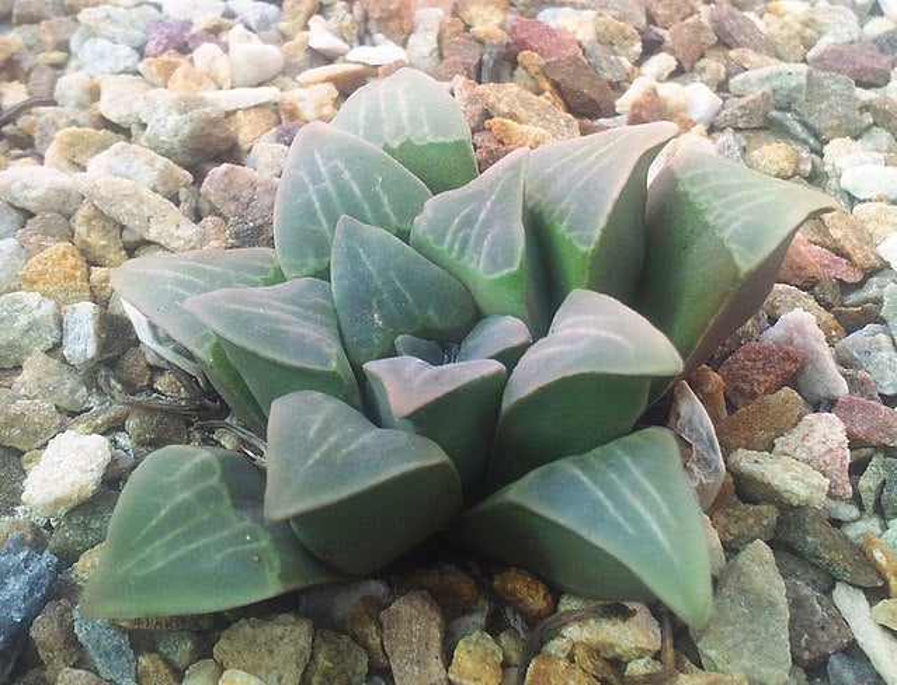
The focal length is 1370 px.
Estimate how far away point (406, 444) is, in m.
0.119
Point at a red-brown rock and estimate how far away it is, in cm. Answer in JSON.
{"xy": [758, 371], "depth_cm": 15.3}
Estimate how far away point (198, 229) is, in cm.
17.2
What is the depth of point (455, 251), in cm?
13.4
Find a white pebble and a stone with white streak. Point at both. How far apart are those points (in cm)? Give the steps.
White pebble: at (66, 473), depth ≈ 14.4 cm
Stone with white streak: at (142, 211), depth ≈ 17.2 cm
Offset in the image plane ≈ 3.0 cm
Depth offset = 17.2 − 14.4 = 2.8 cm
Straight-line distance = √(offset in the image plane² + depth offset²) = √(3.0² + 2.8²) = 4.1 cm
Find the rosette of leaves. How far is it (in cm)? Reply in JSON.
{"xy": [448, 361], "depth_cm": 13.6}
